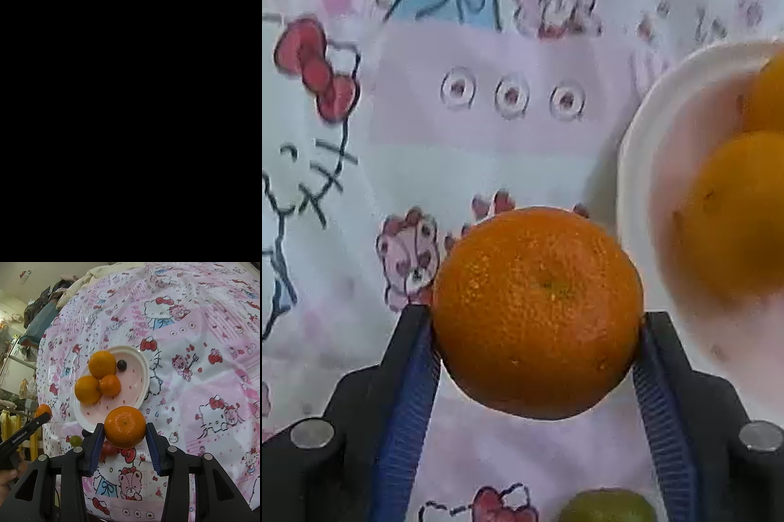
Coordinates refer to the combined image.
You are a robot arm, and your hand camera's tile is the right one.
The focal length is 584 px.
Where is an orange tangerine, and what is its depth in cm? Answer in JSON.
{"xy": [538, 314], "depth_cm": 10.4}
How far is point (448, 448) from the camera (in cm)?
17.8
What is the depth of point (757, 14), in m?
0.289
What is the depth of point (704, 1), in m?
0.277
